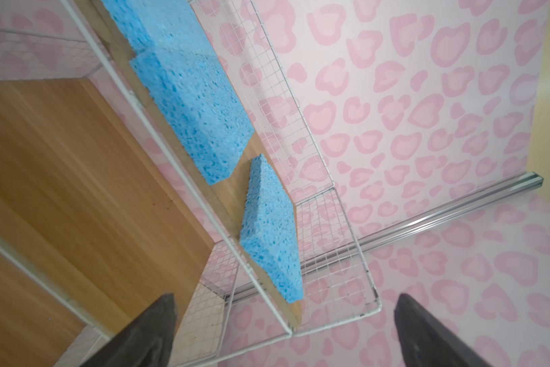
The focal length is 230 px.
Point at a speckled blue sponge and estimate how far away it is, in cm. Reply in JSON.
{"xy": [268, 235], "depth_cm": 16.4}
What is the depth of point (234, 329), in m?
0.736
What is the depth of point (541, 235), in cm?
51.9
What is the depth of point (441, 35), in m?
0.407
